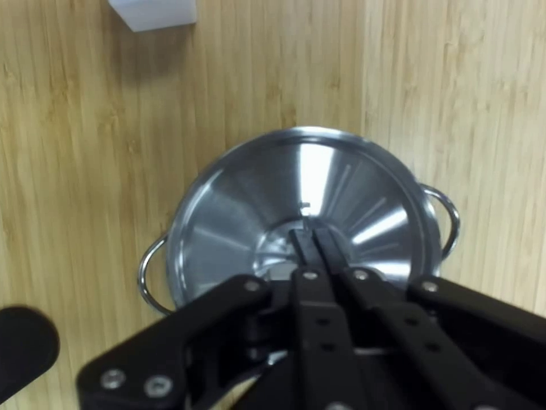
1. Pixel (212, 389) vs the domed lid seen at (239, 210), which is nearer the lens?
Pixel (212, 389)
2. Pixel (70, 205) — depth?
23.3 cm
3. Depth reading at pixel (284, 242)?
17.7 cm
